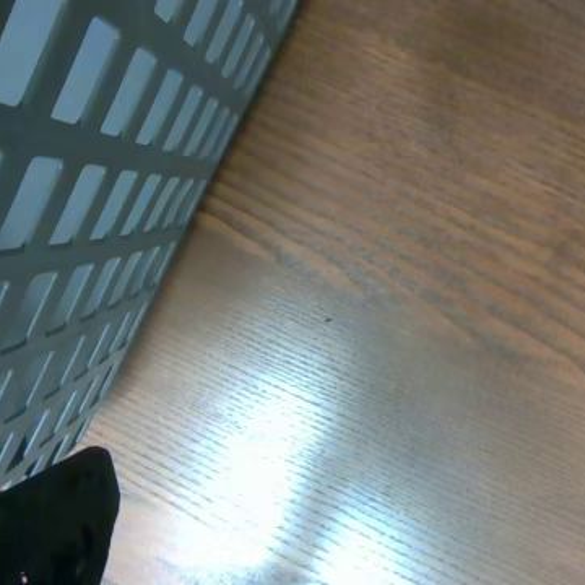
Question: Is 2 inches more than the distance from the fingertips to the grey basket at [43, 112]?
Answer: No

